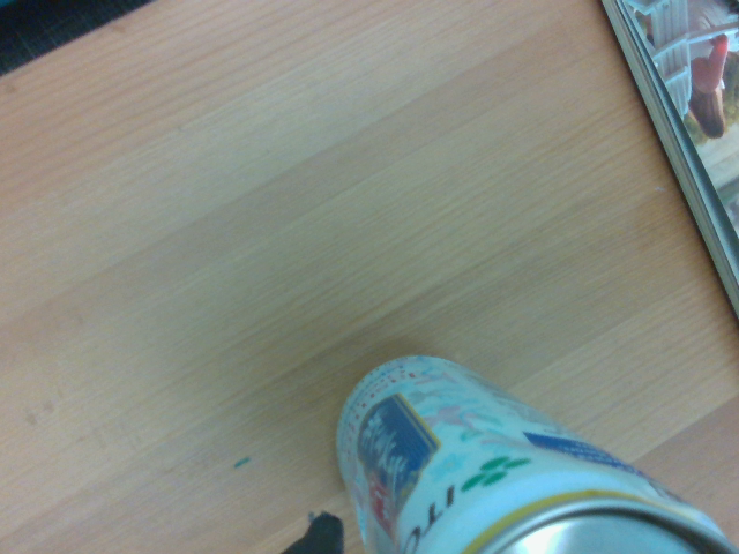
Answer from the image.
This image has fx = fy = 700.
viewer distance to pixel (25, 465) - 21 centimeters
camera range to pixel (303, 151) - 22 centimeters
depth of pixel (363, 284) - 22 centimeters
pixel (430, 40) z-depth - 22 centimeters
